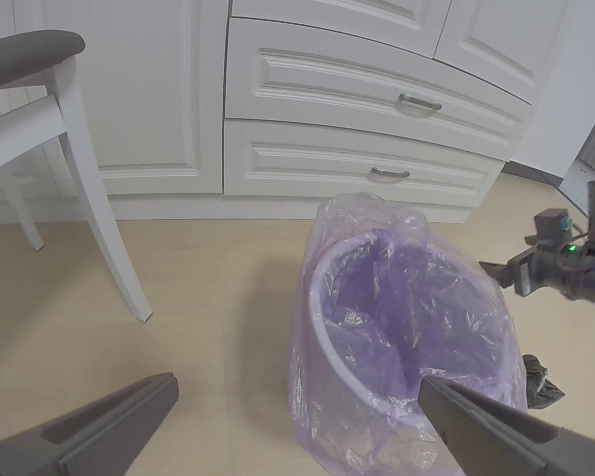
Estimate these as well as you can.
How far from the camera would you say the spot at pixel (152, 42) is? 14.0in
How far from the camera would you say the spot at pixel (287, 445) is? 12.8in
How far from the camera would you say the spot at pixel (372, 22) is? 15.6in
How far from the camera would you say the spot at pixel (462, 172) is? 26.5in
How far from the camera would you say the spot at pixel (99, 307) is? 16.8in
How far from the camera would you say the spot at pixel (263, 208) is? 26.2in
